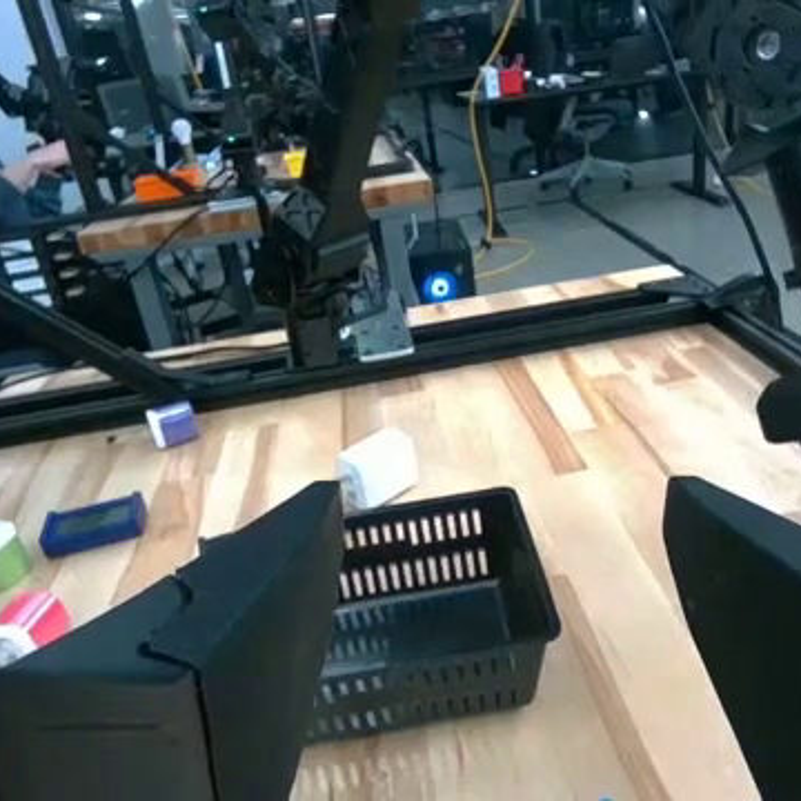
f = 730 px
The arm's lateral step to align the jaws with the white charger at x=379, y=459 is 5.8 cm to the left.
The axial distance from the jaws to the white charger at x=379, y=459 is 33.3 cm.
